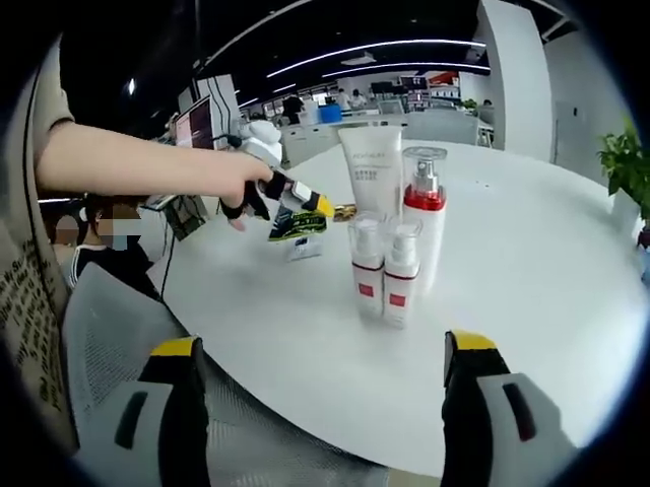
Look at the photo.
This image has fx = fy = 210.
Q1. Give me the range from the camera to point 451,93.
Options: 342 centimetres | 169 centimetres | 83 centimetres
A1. 342 centimetres

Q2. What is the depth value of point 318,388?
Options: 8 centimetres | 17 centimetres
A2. 17 centimetres

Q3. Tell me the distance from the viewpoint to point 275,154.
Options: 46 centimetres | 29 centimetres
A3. 29 centimetres

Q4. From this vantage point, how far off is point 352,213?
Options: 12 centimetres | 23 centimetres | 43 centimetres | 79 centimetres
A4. 43 centimetres

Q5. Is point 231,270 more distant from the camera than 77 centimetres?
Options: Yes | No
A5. No

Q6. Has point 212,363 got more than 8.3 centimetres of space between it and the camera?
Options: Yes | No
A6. Yes

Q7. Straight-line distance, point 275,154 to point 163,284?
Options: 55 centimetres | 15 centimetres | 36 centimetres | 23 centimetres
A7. 36 centimetres

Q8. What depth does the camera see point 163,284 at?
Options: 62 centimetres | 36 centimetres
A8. 36 centimetres

